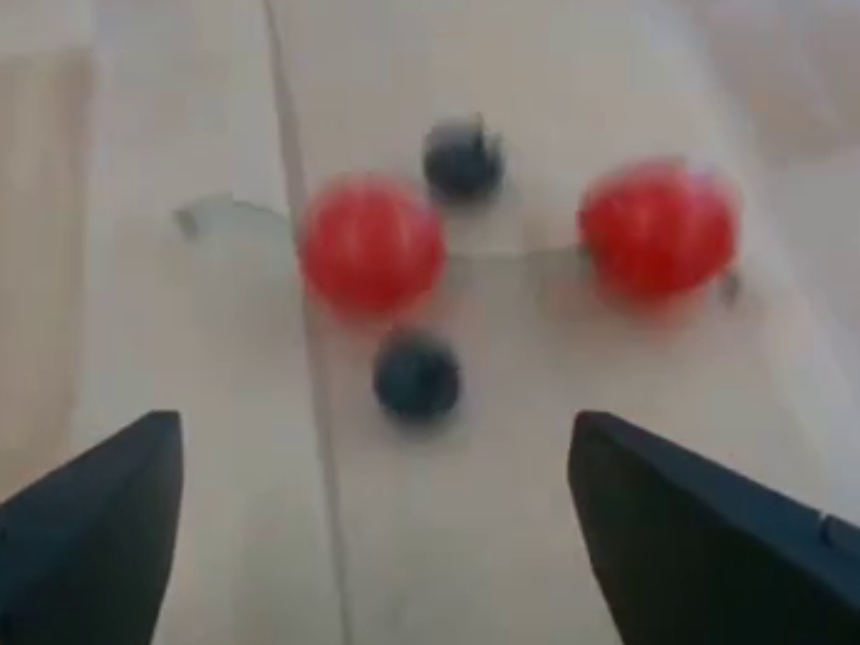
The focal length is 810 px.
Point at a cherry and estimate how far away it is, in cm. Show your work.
Location: (370, 226)
Edges: (301, 246), (444, 246)
Apparent span = 444 − 301 = 143 px
Real span ≈ 2.6 cm
Distance = focal length × real span / apparent span = 810 × 2.6 / 143 = 14.7 cm
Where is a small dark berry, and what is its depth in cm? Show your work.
Location: (420, 370)
Edges: (417, 333), (417, 422)
Apparent span = 422 − 333 = 89 px
Real span ≈ 1.6 cm
Distance = focal length × real span / apparent span = 810 × 1.6 / 89 = 14.6 cm
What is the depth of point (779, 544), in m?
0.07
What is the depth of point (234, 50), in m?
0.20
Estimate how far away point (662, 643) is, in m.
0.08
